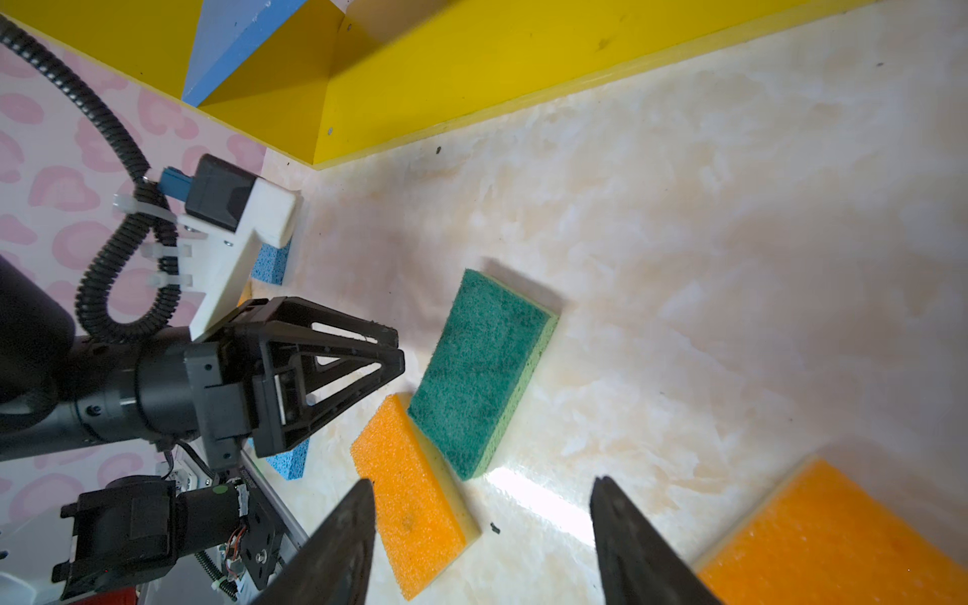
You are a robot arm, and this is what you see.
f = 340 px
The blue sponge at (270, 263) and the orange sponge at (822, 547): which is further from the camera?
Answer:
The blue sponge
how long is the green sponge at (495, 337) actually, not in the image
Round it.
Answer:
4 inches
